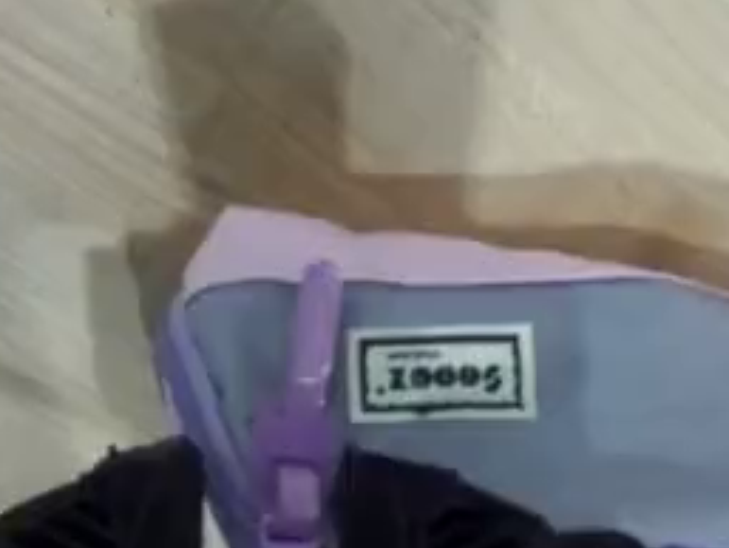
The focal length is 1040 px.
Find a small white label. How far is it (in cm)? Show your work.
Position in the image: (426, 370)
Opposite edges: (347, 375), (531, 371)
Apparent size = sqrt((531 - 347)^2 + (375 - 371)^2) = 184 px
True size ≈ 3.9 cm
Distance from the camera = focal length * true size / apparent size = 1040 * 3.9 / 184 = 22.0 cm
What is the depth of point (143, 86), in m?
0.242
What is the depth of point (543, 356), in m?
0.220
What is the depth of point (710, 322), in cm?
22.4
